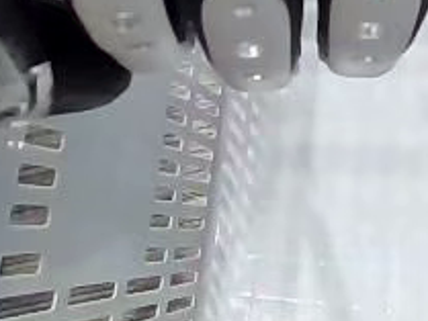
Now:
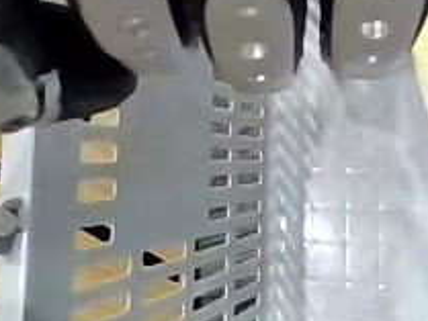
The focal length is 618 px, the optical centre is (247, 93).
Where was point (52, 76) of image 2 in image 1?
on the gripper
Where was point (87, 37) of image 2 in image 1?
on the gripper
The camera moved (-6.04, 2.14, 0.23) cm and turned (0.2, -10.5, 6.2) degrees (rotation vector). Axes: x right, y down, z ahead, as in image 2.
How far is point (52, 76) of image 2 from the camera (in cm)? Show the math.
In image 1: it moves with the camera, so can't triangulate
Depth ≈ 9.5 cm
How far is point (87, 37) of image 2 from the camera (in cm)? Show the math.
In image 1: it moves with the camera, so can't triangulate
Depth ≈ 9.8 cm
